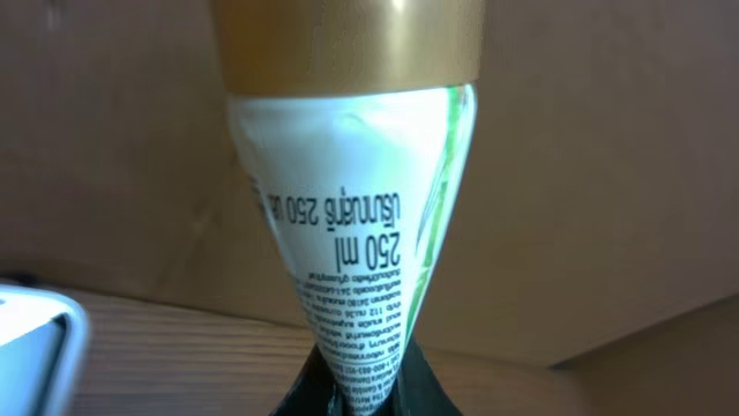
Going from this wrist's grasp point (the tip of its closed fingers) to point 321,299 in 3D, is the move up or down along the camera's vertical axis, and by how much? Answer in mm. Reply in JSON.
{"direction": "up", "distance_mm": 19}

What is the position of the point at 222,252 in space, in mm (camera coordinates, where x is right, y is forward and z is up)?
(-117, 304, -38)

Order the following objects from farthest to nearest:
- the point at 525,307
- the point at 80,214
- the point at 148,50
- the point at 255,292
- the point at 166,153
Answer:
the point at 525,307 > the point at 255,292 > the point at 80,214 > the point at 166,153 > the point at 148,50

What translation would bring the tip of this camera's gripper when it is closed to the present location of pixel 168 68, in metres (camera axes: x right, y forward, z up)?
(-0.100, 0.094, 0.104)

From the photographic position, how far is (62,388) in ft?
0.658

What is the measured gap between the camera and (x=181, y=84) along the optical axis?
19.6 centimetres

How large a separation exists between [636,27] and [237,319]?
37.9 centimetres

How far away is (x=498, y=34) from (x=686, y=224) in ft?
1.055

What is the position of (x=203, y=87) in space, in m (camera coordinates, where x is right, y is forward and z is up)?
(-0.086, 0.199, 0.063)

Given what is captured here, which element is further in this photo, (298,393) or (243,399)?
(243,399)

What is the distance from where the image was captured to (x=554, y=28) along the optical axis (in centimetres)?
19.9

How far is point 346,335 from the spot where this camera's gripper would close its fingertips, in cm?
3.4

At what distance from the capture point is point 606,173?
29.4 centimetres

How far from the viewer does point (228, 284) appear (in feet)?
1.112

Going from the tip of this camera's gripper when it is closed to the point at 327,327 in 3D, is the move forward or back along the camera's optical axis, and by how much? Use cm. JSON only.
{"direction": "back", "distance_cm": 3.0}

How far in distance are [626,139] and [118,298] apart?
416mm

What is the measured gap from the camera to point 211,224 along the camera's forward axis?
27.8cm

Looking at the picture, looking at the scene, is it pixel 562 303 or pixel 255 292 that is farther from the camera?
pixel 562 303

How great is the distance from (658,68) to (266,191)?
270 mm

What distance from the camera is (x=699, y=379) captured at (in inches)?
20.74

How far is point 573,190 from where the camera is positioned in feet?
0.998

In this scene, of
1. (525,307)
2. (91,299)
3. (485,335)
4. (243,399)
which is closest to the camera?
(91,299)

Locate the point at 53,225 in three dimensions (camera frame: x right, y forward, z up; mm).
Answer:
(-217, 258, -14)

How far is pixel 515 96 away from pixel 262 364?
1.021 ft

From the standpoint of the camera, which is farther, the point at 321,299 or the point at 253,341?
the point at 253,341

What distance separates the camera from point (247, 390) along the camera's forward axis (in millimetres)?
329

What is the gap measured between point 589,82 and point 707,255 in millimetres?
338
